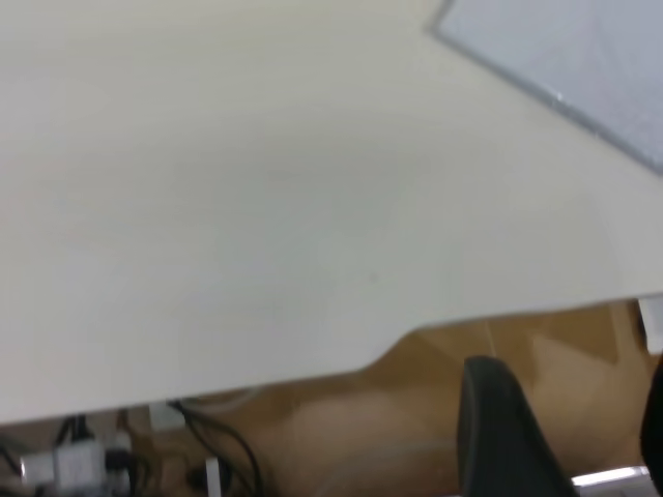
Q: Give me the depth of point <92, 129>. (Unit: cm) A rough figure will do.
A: 44 cm
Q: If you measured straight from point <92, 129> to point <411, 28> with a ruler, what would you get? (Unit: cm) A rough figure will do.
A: 24 cm
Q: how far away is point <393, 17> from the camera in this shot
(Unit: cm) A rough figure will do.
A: 48 cm
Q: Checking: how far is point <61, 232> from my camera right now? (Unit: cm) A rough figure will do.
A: 42 cm
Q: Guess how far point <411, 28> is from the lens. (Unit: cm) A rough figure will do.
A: 48 cm
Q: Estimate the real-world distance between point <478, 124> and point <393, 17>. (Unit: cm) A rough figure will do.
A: 11 cm
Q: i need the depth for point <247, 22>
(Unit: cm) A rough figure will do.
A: 47 cm
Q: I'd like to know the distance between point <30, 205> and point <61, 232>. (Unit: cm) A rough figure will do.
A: 3 cm
